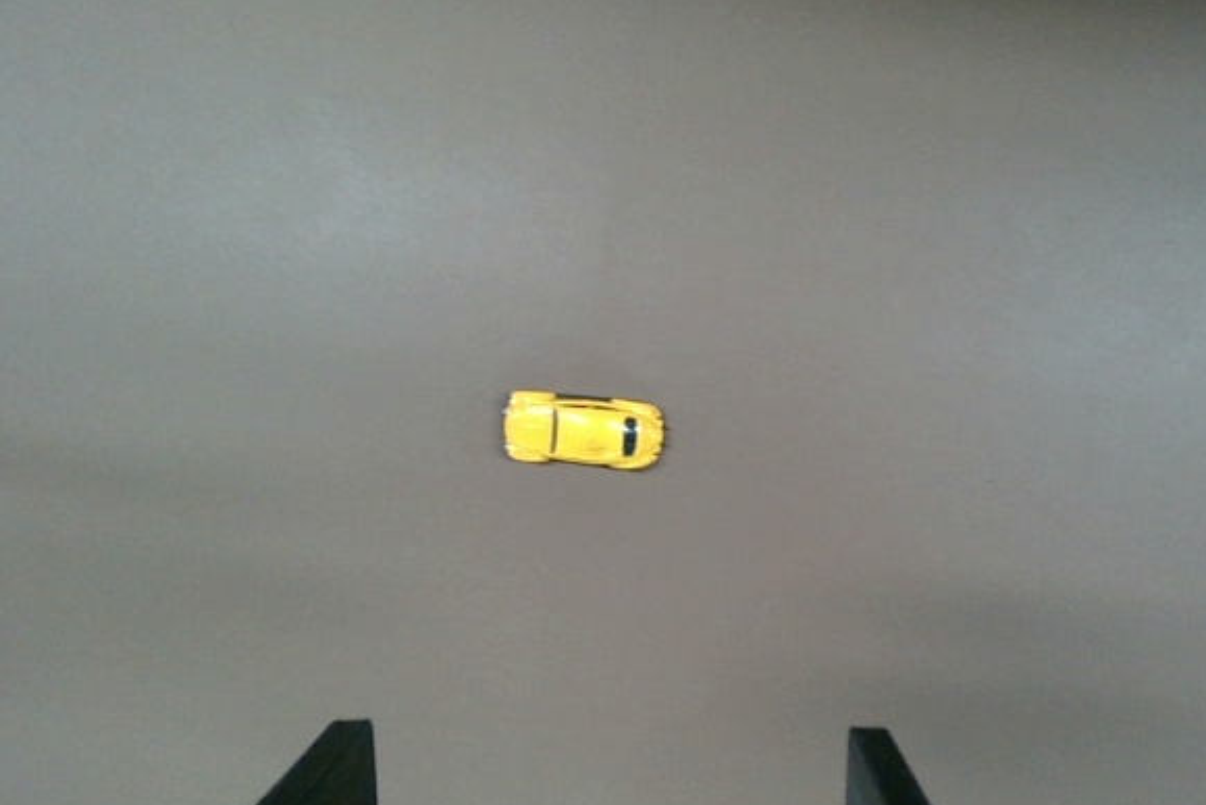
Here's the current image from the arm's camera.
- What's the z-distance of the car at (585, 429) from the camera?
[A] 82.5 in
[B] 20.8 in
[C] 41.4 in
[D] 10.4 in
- B
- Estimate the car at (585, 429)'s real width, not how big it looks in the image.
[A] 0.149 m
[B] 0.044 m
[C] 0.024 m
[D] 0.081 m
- B
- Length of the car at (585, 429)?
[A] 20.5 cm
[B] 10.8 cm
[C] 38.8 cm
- B
